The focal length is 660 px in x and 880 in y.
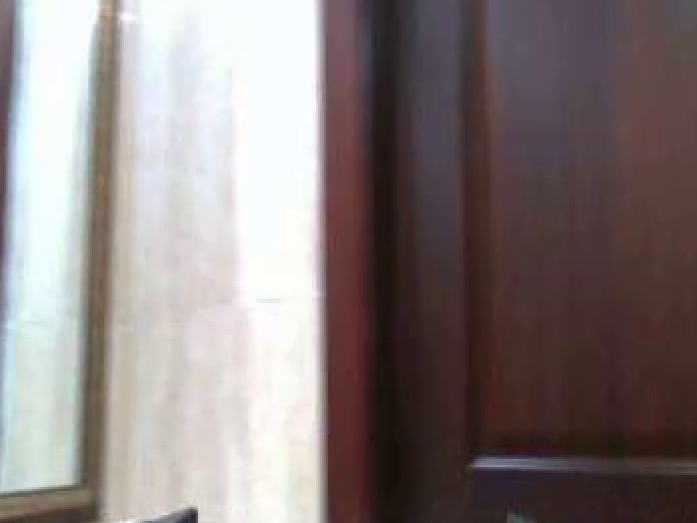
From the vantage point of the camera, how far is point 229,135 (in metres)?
1.118

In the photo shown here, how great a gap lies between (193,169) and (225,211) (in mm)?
93

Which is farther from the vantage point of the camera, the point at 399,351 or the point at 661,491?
the point at 399,351

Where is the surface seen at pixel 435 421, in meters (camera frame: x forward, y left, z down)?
(1.006, -0.133, 0.186)

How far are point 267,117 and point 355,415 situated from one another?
40.6 cm

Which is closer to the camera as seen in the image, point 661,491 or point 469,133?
point 661,491

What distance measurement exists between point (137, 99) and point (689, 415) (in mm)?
976

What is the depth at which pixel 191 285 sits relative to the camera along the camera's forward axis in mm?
1109

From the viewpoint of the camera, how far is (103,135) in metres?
1.070

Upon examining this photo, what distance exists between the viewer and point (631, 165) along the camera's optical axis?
946 millimetres

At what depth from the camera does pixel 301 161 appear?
105.7cm

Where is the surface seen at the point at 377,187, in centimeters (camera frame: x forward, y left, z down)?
(101.8, -4.3, -8.5)

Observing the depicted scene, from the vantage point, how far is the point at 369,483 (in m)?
0.925

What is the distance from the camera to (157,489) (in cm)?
106.8

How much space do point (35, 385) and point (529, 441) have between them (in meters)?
0.873

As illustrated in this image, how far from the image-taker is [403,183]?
3.550 feet

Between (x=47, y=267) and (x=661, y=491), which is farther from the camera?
(x=47, y=267)

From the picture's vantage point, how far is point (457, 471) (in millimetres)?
980

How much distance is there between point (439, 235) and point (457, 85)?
184 millimetres

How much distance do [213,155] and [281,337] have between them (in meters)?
0.279

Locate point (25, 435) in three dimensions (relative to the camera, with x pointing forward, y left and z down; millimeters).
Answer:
(1168, 599, 241)
